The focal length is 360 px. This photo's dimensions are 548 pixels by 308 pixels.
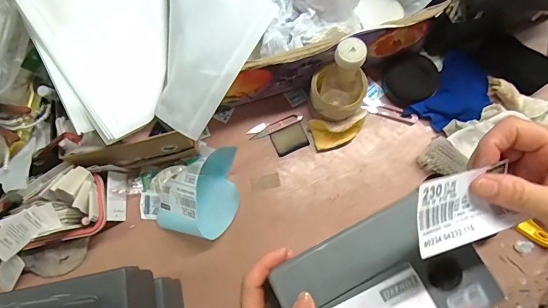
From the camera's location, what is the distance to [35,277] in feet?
1.912

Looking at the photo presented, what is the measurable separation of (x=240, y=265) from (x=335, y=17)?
17.10 inches

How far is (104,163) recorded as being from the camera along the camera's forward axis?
1.855ft

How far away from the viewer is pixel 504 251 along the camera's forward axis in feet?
1.829

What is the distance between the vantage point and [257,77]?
58.7cm

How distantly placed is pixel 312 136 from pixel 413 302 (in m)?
0.385

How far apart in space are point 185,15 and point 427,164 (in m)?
0.441

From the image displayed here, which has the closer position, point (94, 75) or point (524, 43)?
point (94, 75)

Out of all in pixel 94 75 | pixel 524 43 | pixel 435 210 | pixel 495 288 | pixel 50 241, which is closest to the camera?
pixel 435 210

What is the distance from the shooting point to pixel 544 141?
0.245 metres

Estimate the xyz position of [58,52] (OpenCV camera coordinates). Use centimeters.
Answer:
(-29.3, -13.7, 48.7)

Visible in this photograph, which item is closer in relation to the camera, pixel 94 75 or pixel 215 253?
pixel 94 75

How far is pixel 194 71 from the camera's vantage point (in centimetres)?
51.1

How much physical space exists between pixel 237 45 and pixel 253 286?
345mm

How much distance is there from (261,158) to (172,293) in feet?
0.826

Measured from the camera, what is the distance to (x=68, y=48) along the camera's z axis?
19.41 inches

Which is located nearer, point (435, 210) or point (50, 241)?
point (435, 210)

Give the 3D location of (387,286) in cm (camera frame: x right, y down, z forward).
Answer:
(8.8, 10.4, 28.0)

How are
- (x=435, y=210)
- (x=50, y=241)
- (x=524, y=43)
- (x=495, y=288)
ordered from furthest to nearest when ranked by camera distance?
(x=524, y=43)
(x=50, y=241)
(x=495, y=288)
(x=435, y=210)

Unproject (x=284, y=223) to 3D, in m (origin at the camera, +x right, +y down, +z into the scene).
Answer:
(0.018, 0.114, 0.587)

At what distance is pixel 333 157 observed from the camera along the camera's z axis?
62.1 centimetres

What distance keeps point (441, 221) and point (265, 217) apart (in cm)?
37.1

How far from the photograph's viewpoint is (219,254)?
1.889 ft
